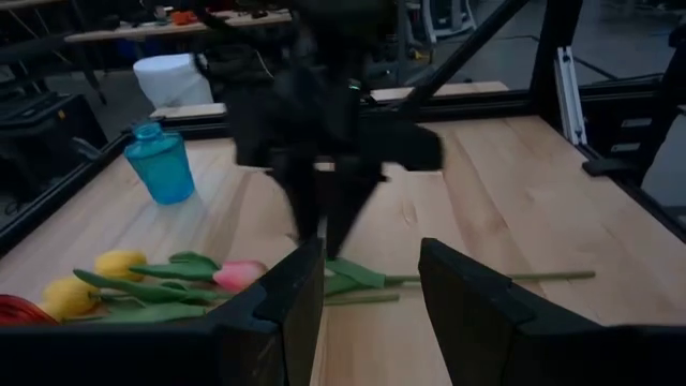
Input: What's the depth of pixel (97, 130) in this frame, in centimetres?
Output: Roughly 227.7 centimetres.
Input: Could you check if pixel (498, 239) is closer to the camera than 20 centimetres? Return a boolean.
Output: false
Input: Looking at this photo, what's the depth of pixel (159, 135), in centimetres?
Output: Pixel (159, 135) sits about 43.0 centimetres away.
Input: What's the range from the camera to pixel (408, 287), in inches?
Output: I'd say 12.3 inches.
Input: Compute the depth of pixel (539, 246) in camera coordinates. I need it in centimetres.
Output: It's roughly 33.8 centimetres from the lens.
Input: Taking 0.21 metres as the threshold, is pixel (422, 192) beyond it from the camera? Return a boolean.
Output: true
